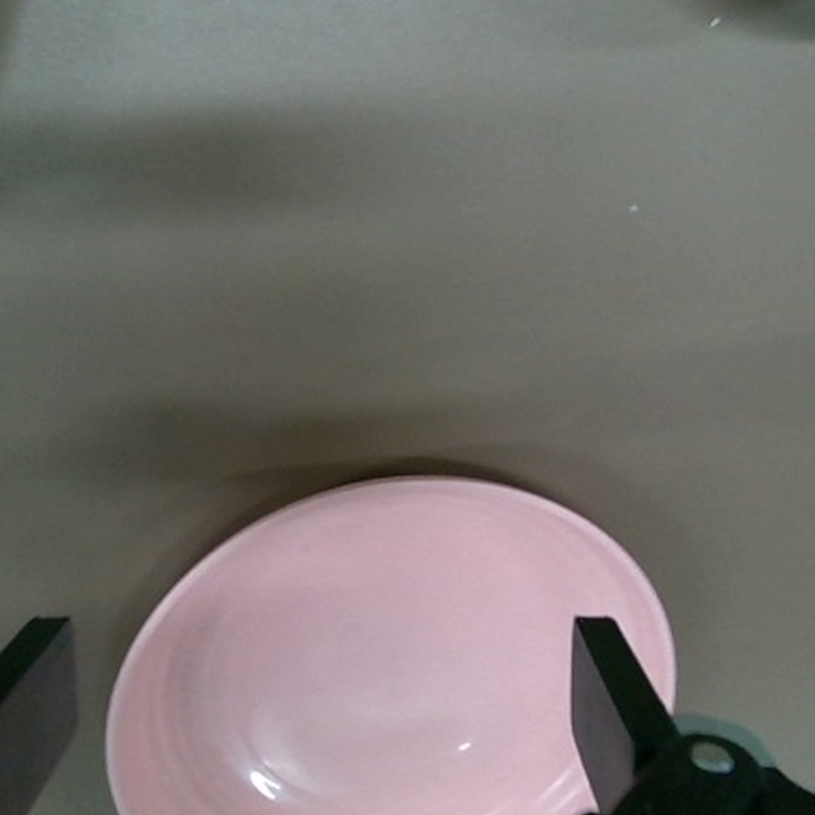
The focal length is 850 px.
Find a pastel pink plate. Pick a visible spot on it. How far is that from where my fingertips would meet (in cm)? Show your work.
Where the fingertips would meet: pixel (325, 636), depth: about 16.4 cm
Pastel pink plate: pixel (355, 668), depth: about 30.6 cm
Forward = object depth - fingertip depth = 30.6 - 16.4 = 14.2 cm
Right of the fingertips: about 0.2 cm
Down from the fingertips: about 6.5 cm
Total distance = sqrt(forward^2 + right^2 + down^2) = sqrt(14.2^2 + 0.2^2 + 6.5^2) = 15.6 cm
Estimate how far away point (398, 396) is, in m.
0.278
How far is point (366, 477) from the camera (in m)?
0.285
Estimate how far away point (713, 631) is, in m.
0.328
